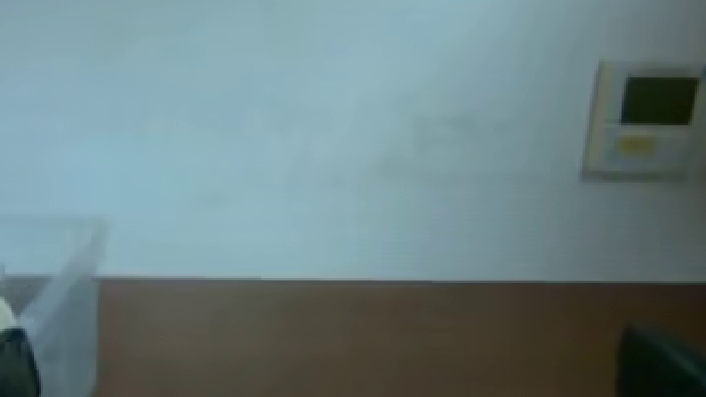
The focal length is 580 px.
> From this photo, how wide is the small control panel near x=657, y=120 in m? Leave out the unit.
0.123
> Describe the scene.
A blurry view shows a pale wall above a plain brown surface. A light-coloured panel with a dark screen is mounted on the wall at the right. A translucent, clear-sided object is at the lower left, and dark shapes show at the bottom corners.
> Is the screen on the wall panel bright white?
No, it's dark.
